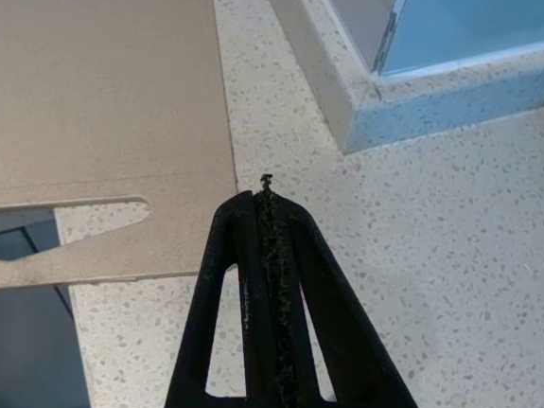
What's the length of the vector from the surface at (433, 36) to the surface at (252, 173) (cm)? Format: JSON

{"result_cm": 11.6}

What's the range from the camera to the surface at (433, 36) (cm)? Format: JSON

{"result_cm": 31.6}

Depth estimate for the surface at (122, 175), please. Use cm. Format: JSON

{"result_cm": 33.8}

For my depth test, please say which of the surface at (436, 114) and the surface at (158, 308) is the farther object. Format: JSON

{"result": "surface at (436, 114)"}

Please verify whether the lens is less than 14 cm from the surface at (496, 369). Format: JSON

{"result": false}

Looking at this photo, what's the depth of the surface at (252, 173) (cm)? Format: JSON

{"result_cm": 34.7}

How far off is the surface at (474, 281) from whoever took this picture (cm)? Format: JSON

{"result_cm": 33.0}

